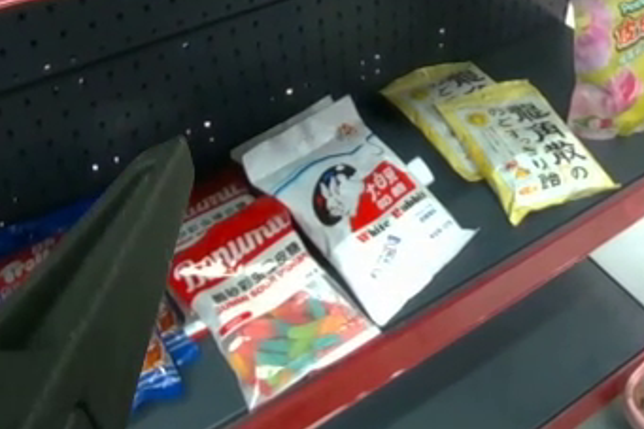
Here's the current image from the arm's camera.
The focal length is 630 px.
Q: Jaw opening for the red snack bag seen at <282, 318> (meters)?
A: roughly 0.103 meters
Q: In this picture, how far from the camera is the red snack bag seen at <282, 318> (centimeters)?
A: roughly 53.1 centimeters
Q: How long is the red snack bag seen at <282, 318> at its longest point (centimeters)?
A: roughly 15.9 centimeters
